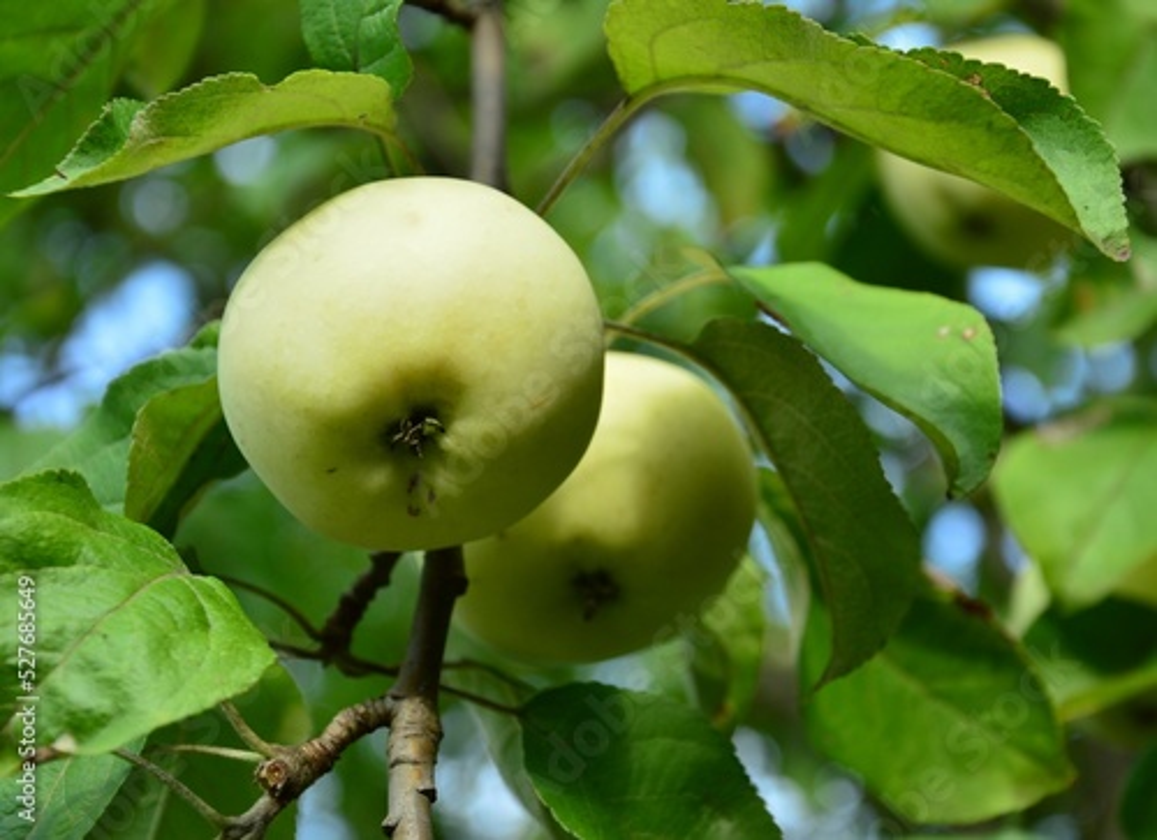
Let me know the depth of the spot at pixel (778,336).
54.4 cm.
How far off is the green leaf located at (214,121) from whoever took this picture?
47.1 cm.
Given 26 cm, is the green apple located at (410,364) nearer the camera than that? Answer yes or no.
No.
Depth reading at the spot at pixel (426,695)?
49.9 cm.
